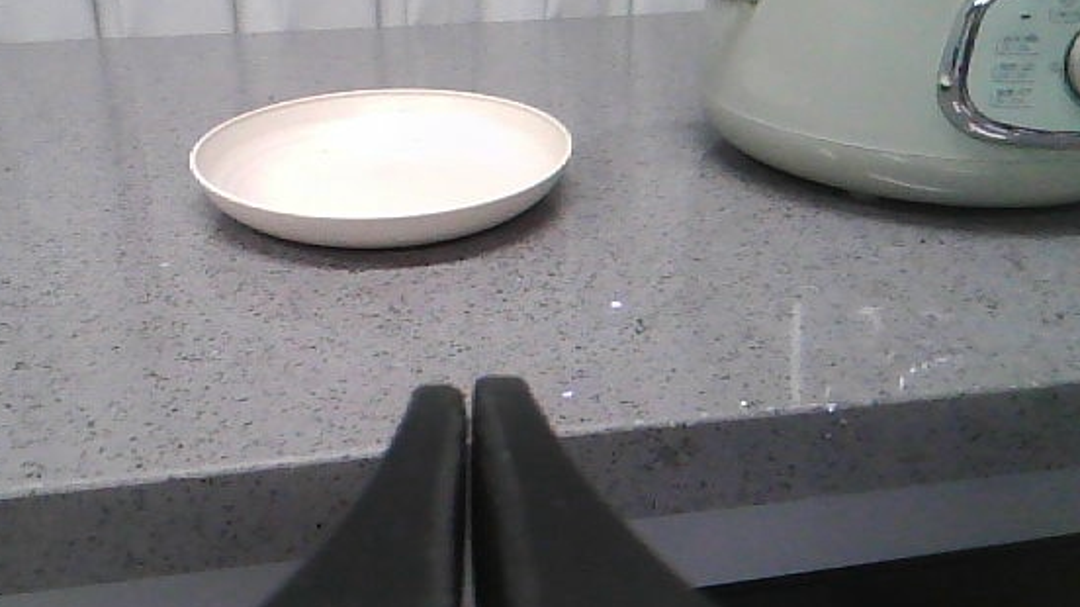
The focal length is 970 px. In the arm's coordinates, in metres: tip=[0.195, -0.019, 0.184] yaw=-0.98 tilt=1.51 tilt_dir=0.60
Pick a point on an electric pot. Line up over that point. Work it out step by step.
Electric pot: at (893, 61)
Spot straight below the gripper: below the image
Gap right in the image ≈ 0.195 m
Gap up in the image ≈ 0.327 m
Image right, in the arm's axes = (cos(yaw), sin(yaw)) = (cos(-0.98), sin(-0.98)) = (0.557, -0.830)
Image up, in the arm's axes = (-sin(yaw), cos(yaw)) = (0.830, 0.557)
Move = gap right * image right + gap up * image up = 0.195 * (0.557, -0.830) + 0.327 * (0.830, 0.557) = (0.380, 0.020) m
Target = tip + move = (0.195, -0.019) + (0.380, 0.020) = (0.575, 0.001) m
Length of the move = sqrt(0.380^2 + 0.020^2) = 0.381 m
Lined up before moving (within 0.02 m)? 0.381 >= 0.02, so no
